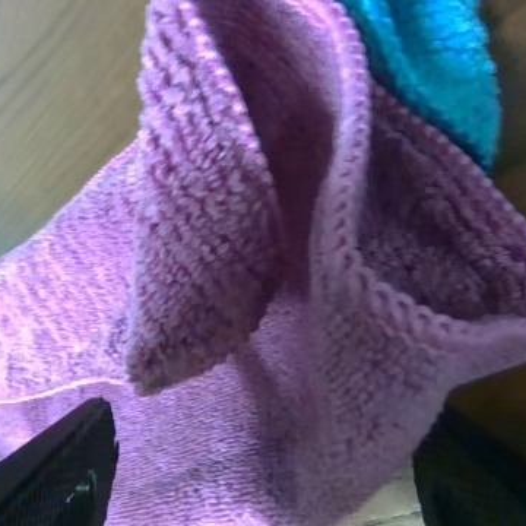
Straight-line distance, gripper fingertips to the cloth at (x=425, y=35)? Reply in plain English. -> Measured at the fingertips, my distance to the cloth at (x=425, y=35) is 3.3in.
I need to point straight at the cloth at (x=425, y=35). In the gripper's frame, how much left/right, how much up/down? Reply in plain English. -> To center the cloth at (x=425, y=35) on the tool axis, the gripper moves 1.2in to the right and 2.9in up.
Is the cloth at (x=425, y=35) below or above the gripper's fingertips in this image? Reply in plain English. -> In the image, the cloth at (x=425, y=35) is above the gripper's fingertips.
